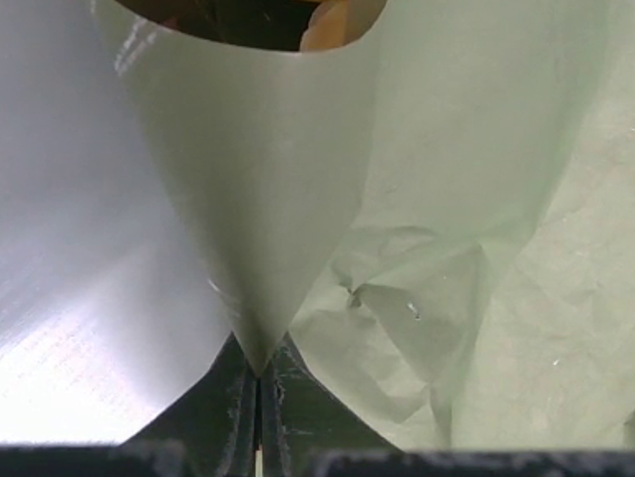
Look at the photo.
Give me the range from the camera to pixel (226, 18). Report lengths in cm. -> 15.2 cm
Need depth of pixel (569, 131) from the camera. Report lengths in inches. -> 8.4 in
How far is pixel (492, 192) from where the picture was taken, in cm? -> 20.6 cm
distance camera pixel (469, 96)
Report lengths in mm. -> 188 mm
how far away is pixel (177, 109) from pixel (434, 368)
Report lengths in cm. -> 12.7 cm
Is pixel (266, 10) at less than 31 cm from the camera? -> yes
